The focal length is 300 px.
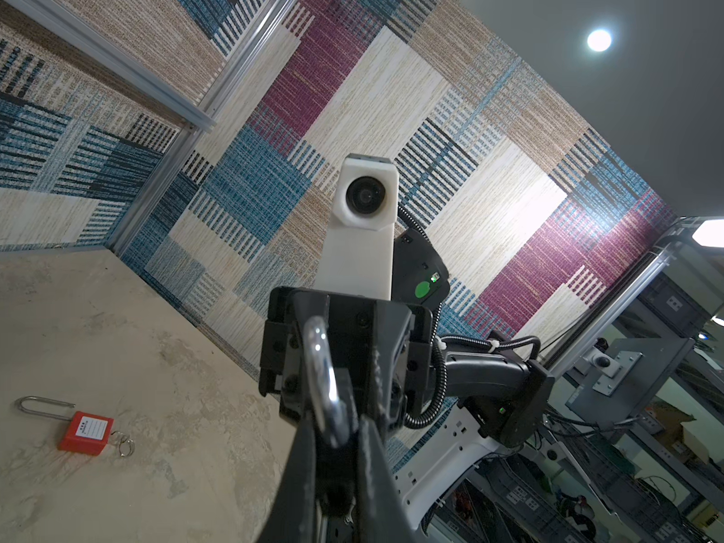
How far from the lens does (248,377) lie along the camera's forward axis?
0.727 meters

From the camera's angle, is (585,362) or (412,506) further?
(585,362)

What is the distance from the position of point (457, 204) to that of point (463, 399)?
43.3cm

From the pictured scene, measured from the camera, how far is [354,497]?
6.5cm

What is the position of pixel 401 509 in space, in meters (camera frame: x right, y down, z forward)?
(0.008, 0.045, 0.063)

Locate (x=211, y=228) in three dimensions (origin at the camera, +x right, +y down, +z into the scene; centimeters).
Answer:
(-38.8, -10.3, 75.5)

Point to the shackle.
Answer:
(322, 376)

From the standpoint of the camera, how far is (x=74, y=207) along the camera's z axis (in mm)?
583

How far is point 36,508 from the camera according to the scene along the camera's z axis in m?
0.304

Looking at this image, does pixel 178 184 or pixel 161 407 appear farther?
pixel 178 184

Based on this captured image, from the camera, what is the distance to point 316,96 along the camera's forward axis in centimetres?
70.4

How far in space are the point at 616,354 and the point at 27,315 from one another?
1225mm

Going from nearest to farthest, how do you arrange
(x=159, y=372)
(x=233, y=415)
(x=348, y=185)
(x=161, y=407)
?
(x=348, y=185), (x=161, y=407), (x=159, y=372), (x=233, y=415)

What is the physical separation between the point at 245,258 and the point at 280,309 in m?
0.630

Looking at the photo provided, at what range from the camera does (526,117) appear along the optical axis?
2.324 ft

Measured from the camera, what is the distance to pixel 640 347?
73.3cm

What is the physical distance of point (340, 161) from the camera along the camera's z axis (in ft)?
2.378

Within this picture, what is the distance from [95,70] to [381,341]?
631mm
